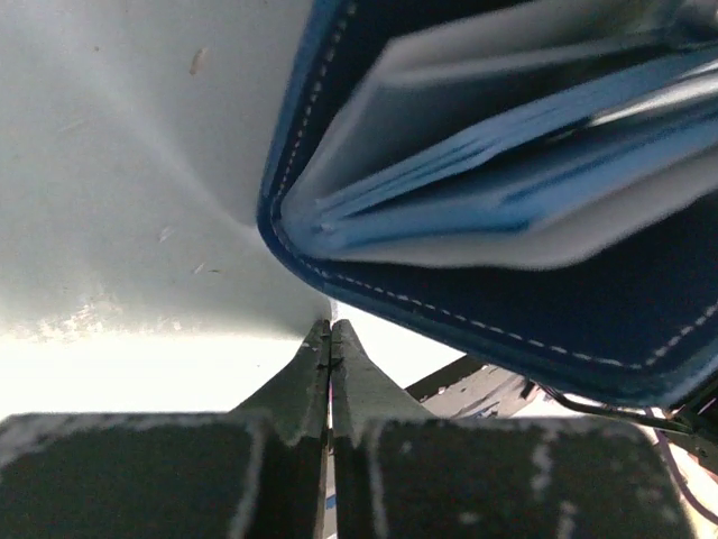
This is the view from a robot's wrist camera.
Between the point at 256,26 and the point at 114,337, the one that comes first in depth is the point at 256,26.
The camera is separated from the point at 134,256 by 0.093 m.
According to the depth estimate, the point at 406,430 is 0.033 m from the camera.
